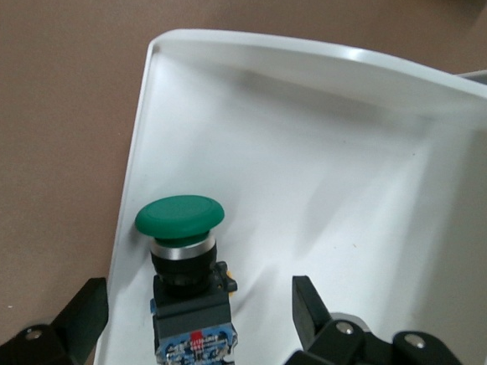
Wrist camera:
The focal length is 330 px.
In the left-right direction, how far is the green-capped button at [179, 217] from the fingers?
=> It comes to 8 millimetres to the left.
For a student exercise: find the displacement, in the gripper frame, from the fingertips to the drawer at [286, 51].
=> It's 34 millimetres to the right, 106 millimetres up and 35 millimetres back.
